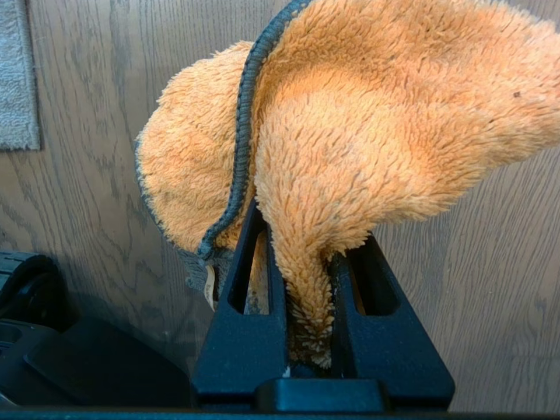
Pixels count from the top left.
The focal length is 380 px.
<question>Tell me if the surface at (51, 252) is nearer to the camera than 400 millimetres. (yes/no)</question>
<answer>No</answer>
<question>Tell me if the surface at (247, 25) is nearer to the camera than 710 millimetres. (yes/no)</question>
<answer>Yes</answer>
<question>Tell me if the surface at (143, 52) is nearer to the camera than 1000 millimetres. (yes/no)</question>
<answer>Yes</answer>
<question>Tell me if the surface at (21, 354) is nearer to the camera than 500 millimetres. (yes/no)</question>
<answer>Yes</answer>
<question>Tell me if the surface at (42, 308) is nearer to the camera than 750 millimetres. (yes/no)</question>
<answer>Yes</answer>
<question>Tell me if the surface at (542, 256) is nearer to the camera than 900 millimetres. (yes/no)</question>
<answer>Yes</answer>
